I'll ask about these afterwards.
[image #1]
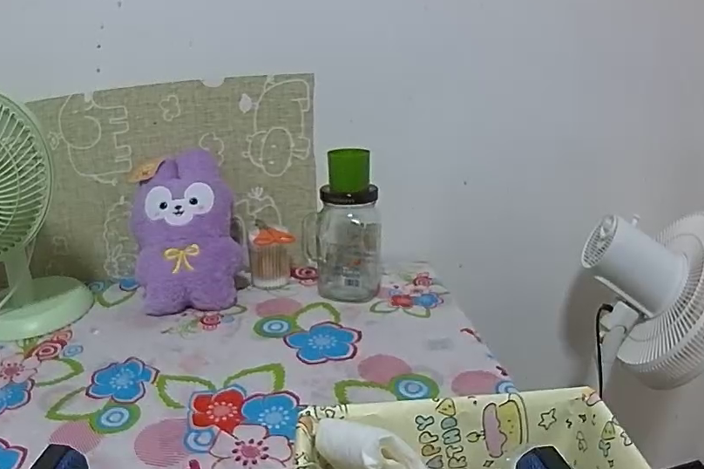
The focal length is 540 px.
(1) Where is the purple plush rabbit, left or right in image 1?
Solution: left
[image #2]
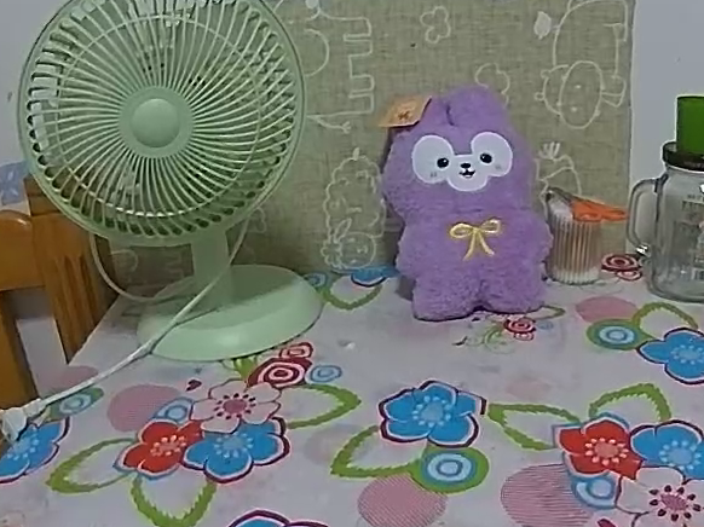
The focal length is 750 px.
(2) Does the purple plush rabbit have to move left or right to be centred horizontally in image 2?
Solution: left
